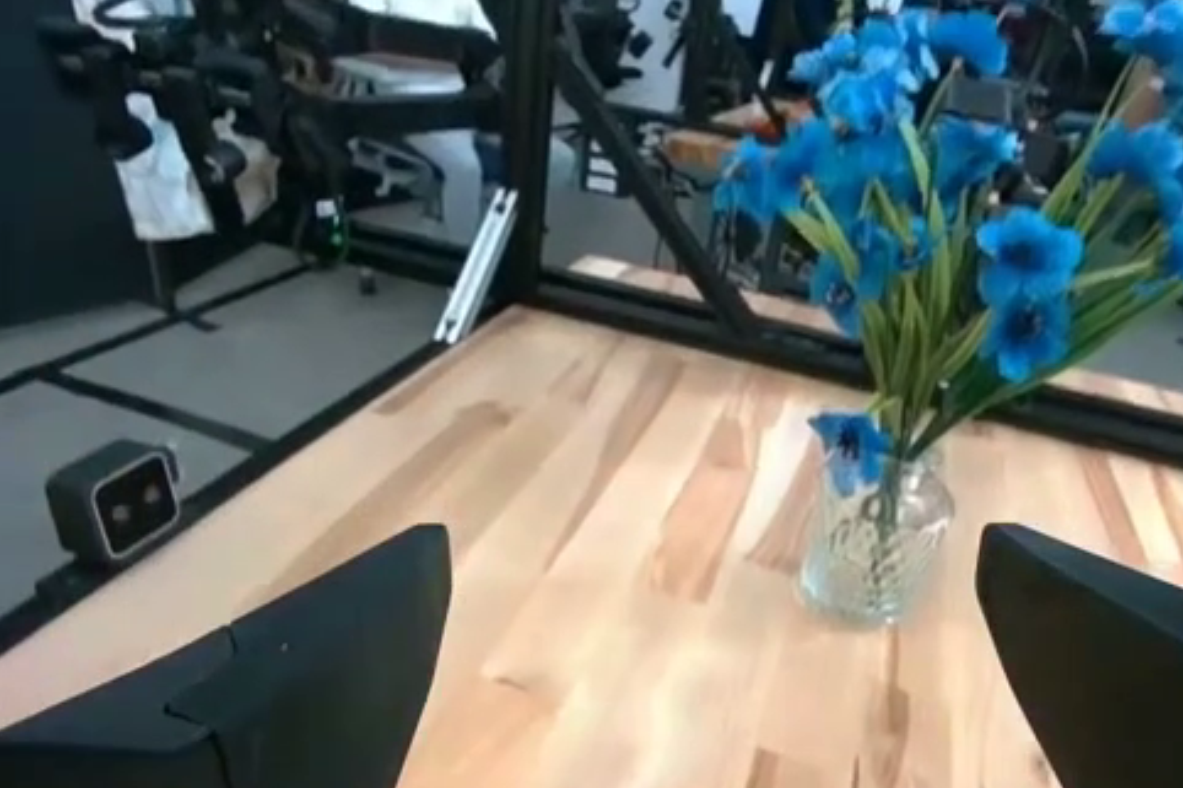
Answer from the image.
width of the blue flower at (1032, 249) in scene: 30 millimeters
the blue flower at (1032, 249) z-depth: 273 millimeters
